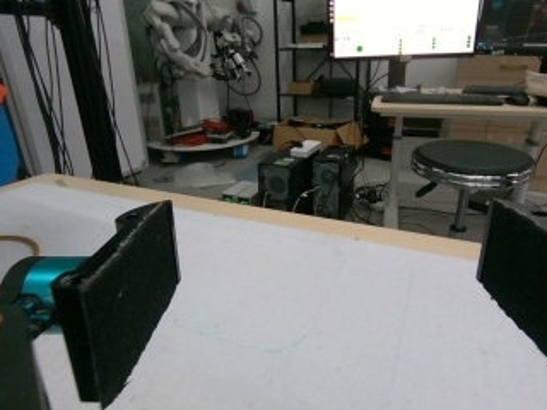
Prompt: Need depth of point (147, 253) from the camera. A rough figure will do.
Response: 8 centimeters

Prompt: Point (303, 69) nearer to the lens than point (236, 333)? Yes or no?
Response: no

Prompt: In terms of depth, which comes first from the camera: point (289, 298) or point (305, 357)?
Response: point (305, 357)

Prompt: For this image, determine the depth of point (511, 132). A rough figure will do.
Response: 220 centimeters

